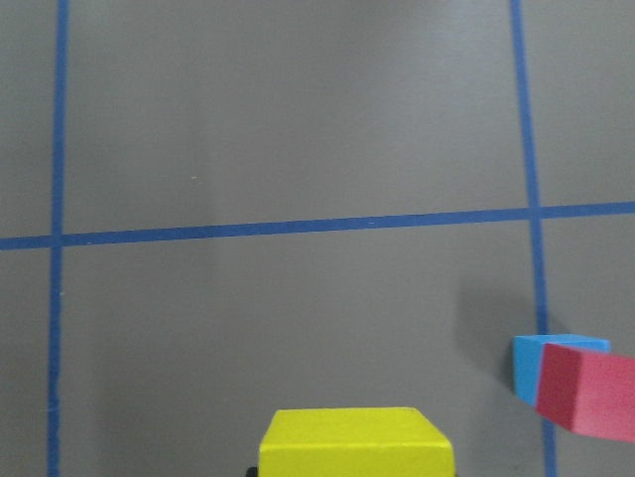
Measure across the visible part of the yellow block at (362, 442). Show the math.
Actual size: about 5.5 cm
Edge pixels: (261, 442), (449, 442)
Size in the image = 449 - 261 = 188 px
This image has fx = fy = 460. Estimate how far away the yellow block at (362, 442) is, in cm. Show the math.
Distance from the camera = focal length * actual size / size in the image = 460 * 5.5 / 188 = 13.5 cm
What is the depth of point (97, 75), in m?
0.398
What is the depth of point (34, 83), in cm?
39.7
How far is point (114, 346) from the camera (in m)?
0.379
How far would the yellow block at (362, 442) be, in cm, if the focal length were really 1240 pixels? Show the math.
Distance from the camera = focal length * actual size / size in the image = 1240 * 5.5 / 188 = 36.3 cm
